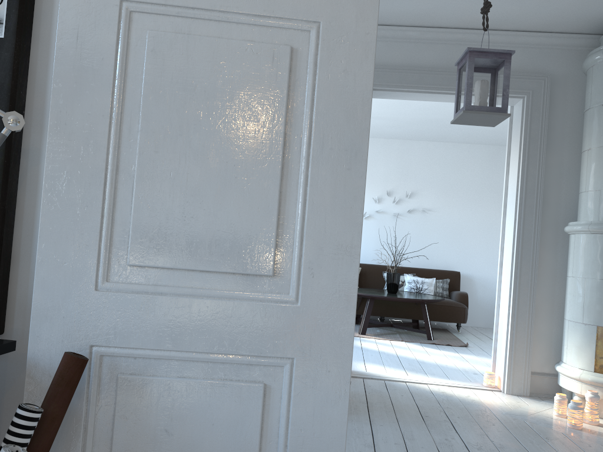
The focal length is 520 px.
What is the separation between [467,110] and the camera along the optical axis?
8.22ft

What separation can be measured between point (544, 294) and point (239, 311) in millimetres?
3624

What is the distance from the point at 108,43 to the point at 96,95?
11cm

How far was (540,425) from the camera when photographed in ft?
10.8

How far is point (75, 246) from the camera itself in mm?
1069

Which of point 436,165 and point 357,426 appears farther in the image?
point 436,165

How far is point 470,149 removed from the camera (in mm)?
8071

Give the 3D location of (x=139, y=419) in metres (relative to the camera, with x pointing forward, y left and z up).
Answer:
(1.07, 0.33, -0.38)

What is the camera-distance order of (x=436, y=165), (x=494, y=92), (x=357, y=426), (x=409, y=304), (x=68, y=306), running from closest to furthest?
(x=68, y=306) → (x=494, y=92) → (x=357, y=426) → (x=409, y=304) → (x=436, y=165)

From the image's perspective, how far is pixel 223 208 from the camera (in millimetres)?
1092

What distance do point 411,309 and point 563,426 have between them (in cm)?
379

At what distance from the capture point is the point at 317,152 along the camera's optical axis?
3.64ft

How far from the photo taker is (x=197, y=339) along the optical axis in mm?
1085

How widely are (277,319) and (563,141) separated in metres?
3.78

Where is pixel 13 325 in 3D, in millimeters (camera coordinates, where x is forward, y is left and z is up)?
(1248, 689, -214)

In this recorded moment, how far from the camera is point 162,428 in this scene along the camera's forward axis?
3.53ft

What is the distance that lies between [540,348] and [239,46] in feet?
12.5

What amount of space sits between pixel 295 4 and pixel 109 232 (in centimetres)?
62

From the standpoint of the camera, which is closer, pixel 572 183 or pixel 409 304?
pixel 572 183

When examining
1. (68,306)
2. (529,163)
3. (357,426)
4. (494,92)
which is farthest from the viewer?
(529,163)

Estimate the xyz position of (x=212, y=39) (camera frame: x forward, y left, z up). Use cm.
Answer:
(110, 19, 41)

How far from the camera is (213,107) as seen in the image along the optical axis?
1096 mm

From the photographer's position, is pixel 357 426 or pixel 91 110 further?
pixel 357 426
